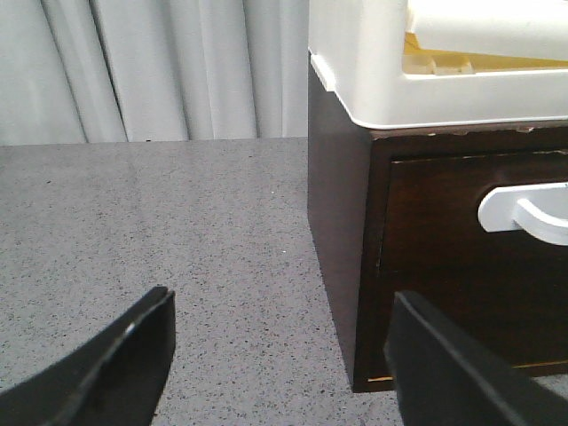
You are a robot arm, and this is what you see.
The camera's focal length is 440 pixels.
In terms of distance to the camera, between the smooth white plastic tray at (382, 80) and the surface at (175, 244) the larger belongs to the surface at (175, 244).
The distance from the camera to the dark drawer at (461, 231) is 0.267m.
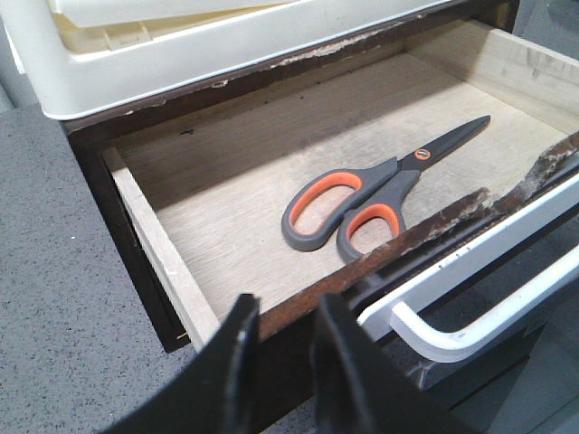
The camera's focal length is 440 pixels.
In terms of distance to the camera, between the white bar handle at (494, 317) and the open drawer at (225, 208) the larger belongs to the open drawer.
The distance from the camera to the surface at (403, 179) is 0.319m.
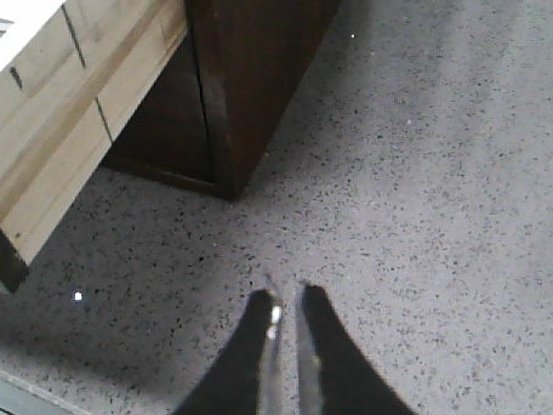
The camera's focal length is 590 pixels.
In terms of distance to the camera, between the surface at (266, 152) and the dark cabinet at (260, 12) the larger belongs to the surface at (266, 152).
The distance from the camera to the speckled grey countertop at (478, 197) is 0.336m.
